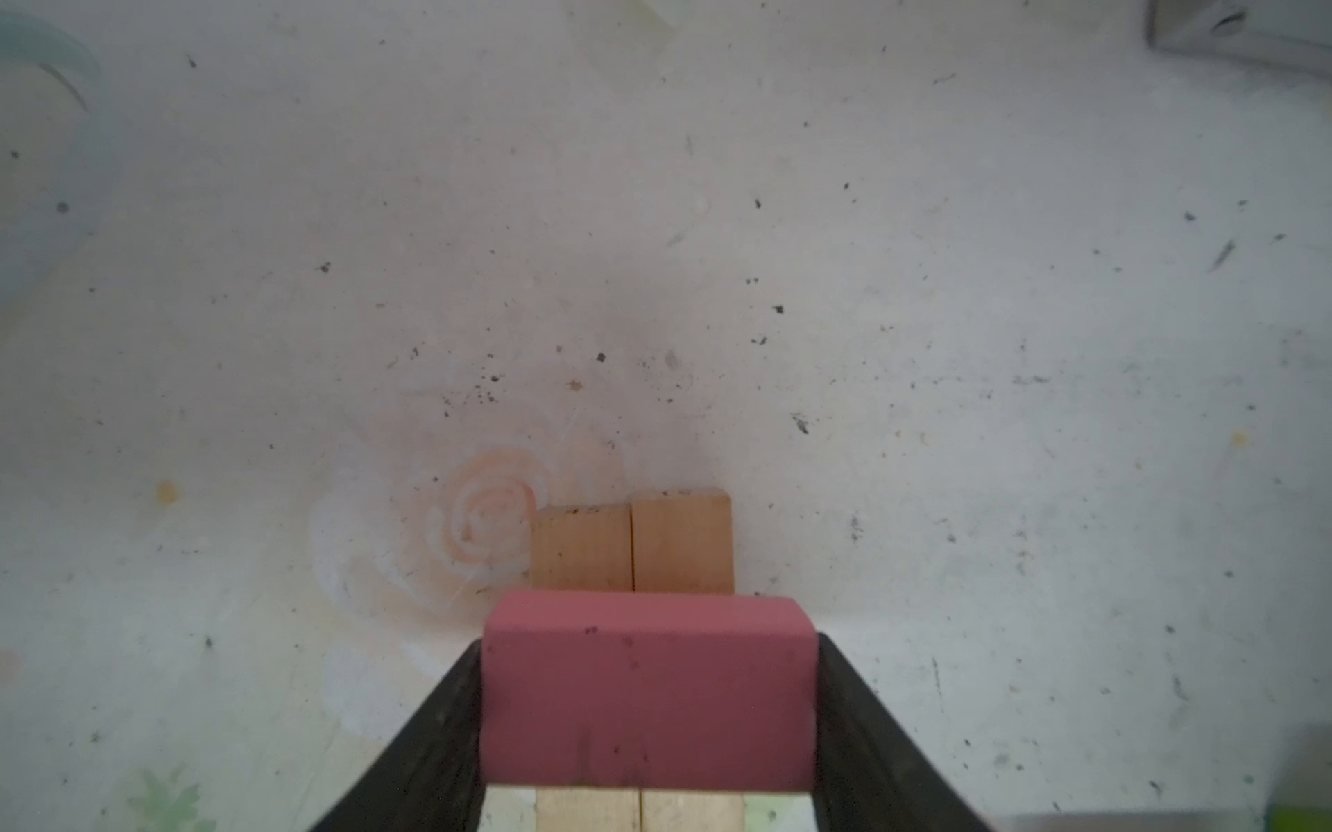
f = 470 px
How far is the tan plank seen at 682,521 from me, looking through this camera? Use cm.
11.4
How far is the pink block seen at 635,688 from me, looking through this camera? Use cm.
8.4
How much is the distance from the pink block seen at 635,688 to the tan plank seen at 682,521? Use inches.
1.5
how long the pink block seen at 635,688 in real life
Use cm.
6.0
